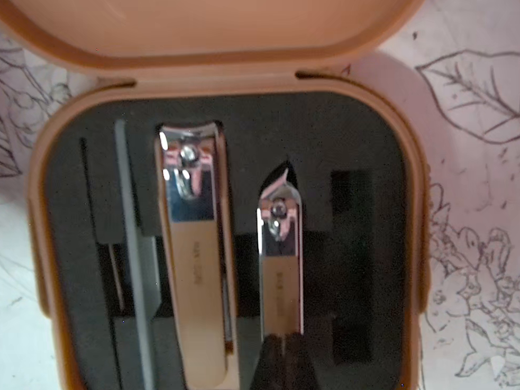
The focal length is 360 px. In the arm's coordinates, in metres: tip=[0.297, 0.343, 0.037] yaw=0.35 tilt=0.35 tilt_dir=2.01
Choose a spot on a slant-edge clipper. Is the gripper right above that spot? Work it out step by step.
Slant-edge clipper: at (279, 249)
Where the gripper would land: (287, 303)
Gap right in the image ~ -0.002 m
Gap up in the image ~ 0.025 m
Image right, in the arm's axes = (cos(yaw), sin(yaw)) = (cos(0.35), sin(0.35)) = (0.939, 0.343)
Image up, in the arm's axes = (-sin(yaw), cos(yaw)) = (-0.343, 0.939)
Move = gap right * image right + gap up * image up = -0.002 * (0.939, 0.343) + 0.025 * (-0.343, 0.939) = (-0.010, 0.023) m
New position = tip + move = (0.297, 0.343) + (-0.010, 0.023) = (0.287, 0.366) m
Length of the move = sqrt((-0.010)**2 + 0.023**2) = 0.025 m
Lined up (within 0.02 m)? 0.025 >= 0.02, so no
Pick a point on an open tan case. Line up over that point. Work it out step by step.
Open tan case: at (36, 226)
Where the gripper would land: (287, 303)
Gap right in the image ~ -0.069 m
Gap up in the image ~ 0.030 m
Image right, in the arm's axes = (cos(yaw), sin(yaw)) = (cos(0.35), sin(0.35)) = (0.939, 0.343)
Image up, in the arm's axes = (-sin(yaw), cos(yaw)) = (-0.343, 0.939)
Move = gap right * image right + gap up * image up = -0.069 * (0.939, 0.343) + 0.030 * (-0.343, 0.939) = (-0.075, 0.005) m
New position = tip + move = (0.297, 0.343) + (-0.075, 0.005) = (0.222, 0.348) m
Length of the move = sqrt((-0.075)**2 + 0.005**2) = 0.075 m
Lined up to begin with (within 0.02 m)? 0.075 >= 0.02, so no
